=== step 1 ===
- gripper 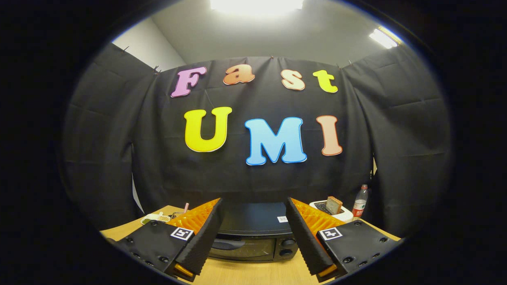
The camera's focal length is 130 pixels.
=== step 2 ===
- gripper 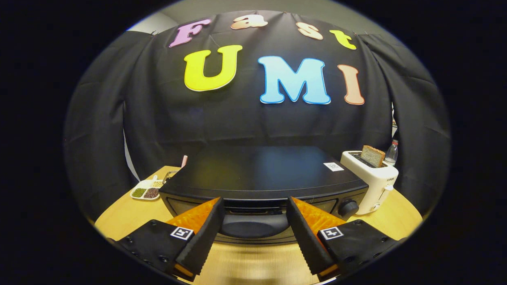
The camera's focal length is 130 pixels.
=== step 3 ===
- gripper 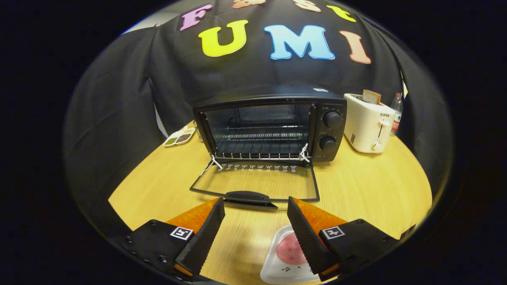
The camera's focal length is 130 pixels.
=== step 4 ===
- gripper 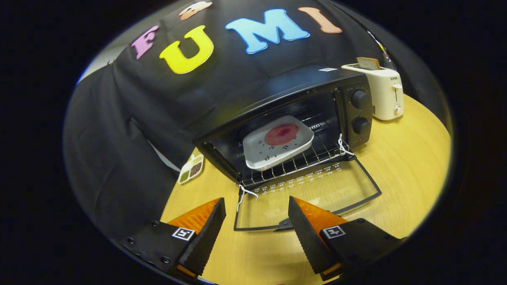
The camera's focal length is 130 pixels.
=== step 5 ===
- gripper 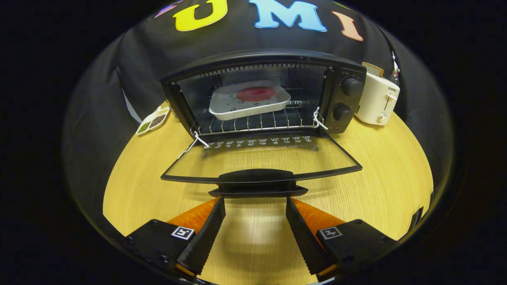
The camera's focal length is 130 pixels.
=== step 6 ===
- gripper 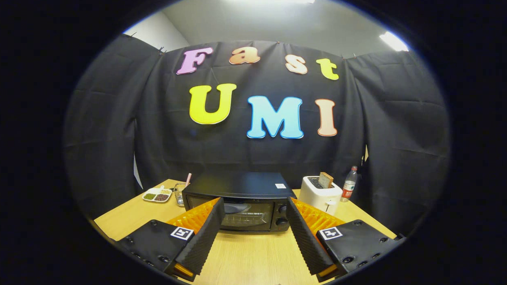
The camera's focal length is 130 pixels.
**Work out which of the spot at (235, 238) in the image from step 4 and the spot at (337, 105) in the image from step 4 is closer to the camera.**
The spot at (337, 105) in the image from step 4

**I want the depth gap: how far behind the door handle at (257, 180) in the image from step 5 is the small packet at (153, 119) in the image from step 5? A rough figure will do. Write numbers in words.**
Two hundred ninety-five millimetres

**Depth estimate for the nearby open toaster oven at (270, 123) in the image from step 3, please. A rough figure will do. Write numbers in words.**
Four hundred sixty-nine millimetres

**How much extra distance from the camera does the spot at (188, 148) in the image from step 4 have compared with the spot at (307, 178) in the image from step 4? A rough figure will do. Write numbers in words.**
Five hundred forty-four millimetres

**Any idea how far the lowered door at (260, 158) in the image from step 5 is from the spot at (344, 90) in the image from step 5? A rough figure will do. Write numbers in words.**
Two hundred ten millimetres

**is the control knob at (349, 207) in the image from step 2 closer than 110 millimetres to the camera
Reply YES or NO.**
NO

